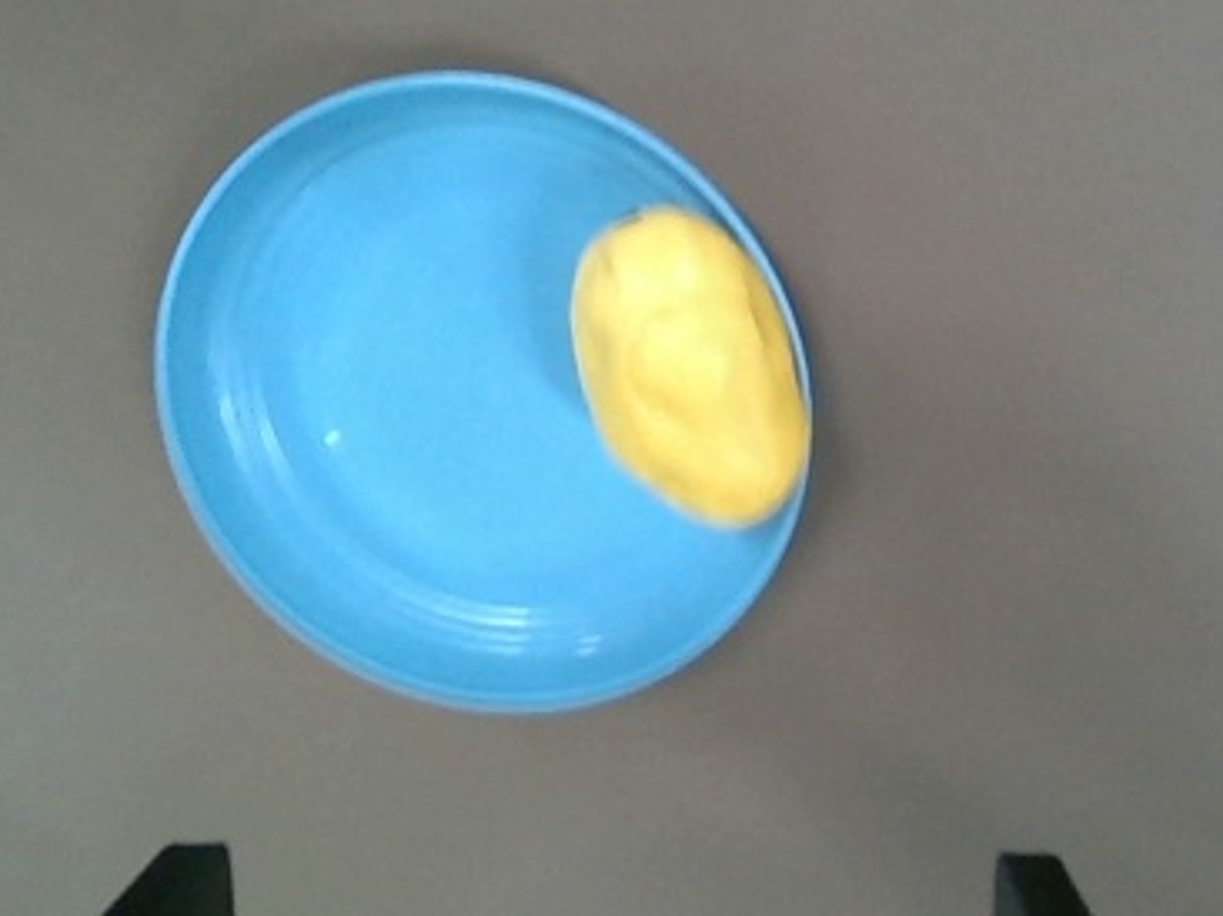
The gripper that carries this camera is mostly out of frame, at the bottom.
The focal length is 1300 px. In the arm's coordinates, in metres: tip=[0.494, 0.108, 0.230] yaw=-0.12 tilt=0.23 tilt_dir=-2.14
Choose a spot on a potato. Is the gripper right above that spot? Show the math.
Potato: at (693, 366)
Going straight down, the gripper lands at: (732, 420)
Offset right in the image ≈ -0.010 m
Offset up in the image ≈ 0.015 m
Image right, in the arm's axes = (cos(yaw), sin(yaw)) = (cos(-0.12), sin(-0.12)) = (0.993, -0.120)
Image up, in the arm's axes = (-sin(yaw), cos(yaw)) = (0.120, 0.993)
Move = offset right * image right + offset up * image up = -0.010 * (0.993, -0.120) + 0.015 * (0.120, 0.993) = (-0.008, 0.016) m
New position = tip + move = (0.494, 0.108) + (-0.008, 0.016) = (0.486, 0.124) m
Distance to move = sqrt((-0.008)^2 + 0.016^2) = 0.018 m
Lined up (within 0.02 m)? 0.018 < 0.02, so yes
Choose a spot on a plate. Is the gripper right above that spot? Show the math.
Plate: at (419, 486)
Going straight down, the gripper lands at: (732, 420)
Offset right in the image ≈ -0.102 m
Offset up in the image ≈ -0.041 m
Image right, in the arm's axes = (cos(yaw), sin(yaw)) = (cos(-0.12), sin(-0.12)) = (0.993, -0.120)
Image up, in the arm's axes = (-sin(yaw), cos(yaw)) = (0.120, 0.993)
Move = offset right * image right + offset up * image up = -0.102 * (0.993, -0.120) + (-0.041) * (0.120, 0.993) = (-0.106, -0.028) m
New position = tip + move = (0.494, 0.108) + (-0.106, -0.028) = (0.388, 0.080) m
Distance to move = sqrt((-0.106)^2 + (-0.028)^2) = 0.110 m
Lined up (within 0.02 m)? 0.110 >= 0.02, so no
